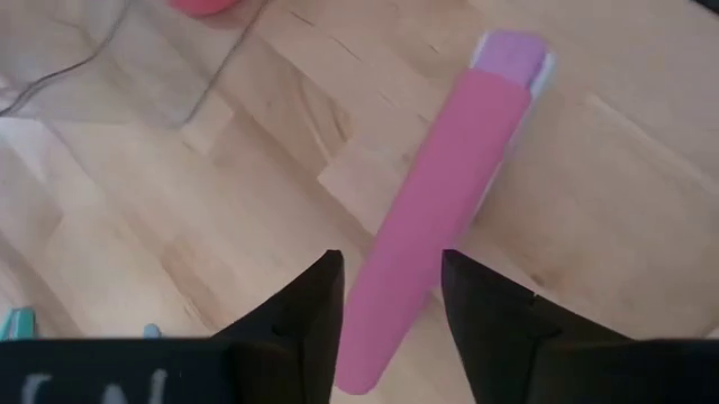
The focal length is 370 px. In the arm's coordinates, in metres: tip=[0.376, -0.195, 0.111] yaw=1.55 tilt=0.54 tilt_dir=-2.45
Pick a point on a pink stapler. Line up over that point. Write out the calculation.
Pink stapler: pixel (433, 235)
Spot straight below the gripper: (426, 257)
Gap right in the image ≈ 0.003 m
Gap up in the image ≈ 0.009 m
Image right, in the arm's axes = (cos(yaw), sin(yaw)) = (cos(1.55), sin(1.55)) = (0.021, 1.000)
Image up, in the arm's axes = (-sin(yaw), cos(yaw)) = (-1.000, 0.021)
Move = gap right × image right + gap up × image up = 0.003 × (0.021, 1.000) + 0.009 × (-1.000, 0.021) = (-0.009, 0.003) m
New position = tip + move = (0.376, -0.195) + (-0.009, 0.003) = (0.367, -0.192) m
Length of the move = √((-0.009)² + 0.003²) = 0.009 m
Lined up before the move (within 0.02 m)? 0.009 < 0.02, so yes
